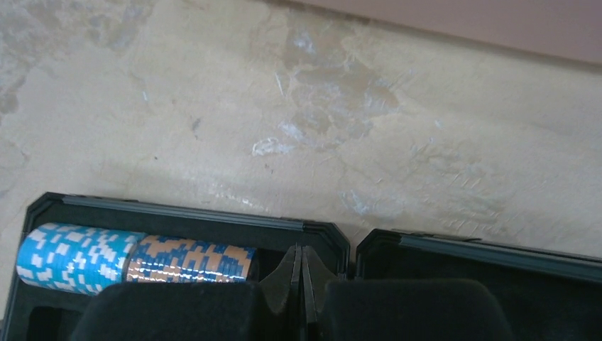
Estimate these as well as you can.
<question>Of the point at (471, 227) and the point at (68, 181), which lies nearer to the camera?</question>
<answer>point at (471, 227)</answer>
<question>What is the depth value of the point at (425, 214) in centimeters? Digits only.</question>
<answer>21.9</answer>
<question>Tell me how far into the scene the point at (88, 200) sits, measured from the camera. Answer in centimeters. Digits only.</question>
<answer>19.3</answer>
<question>Please tell me the depth of the point at (52, 114) as seen from the camera. Answer in centimeters. Digits only.</question>
<answer>26.4</answer>
<question>How far does the point at (67, 25) lie from the point of view of this shot in centimeters? Digits only.</question>
<answer>27.4</answer>
<question>distance from camera to the point at (394, 96) in centimeters? Digits only.</question>
<answer>23.2</answer>
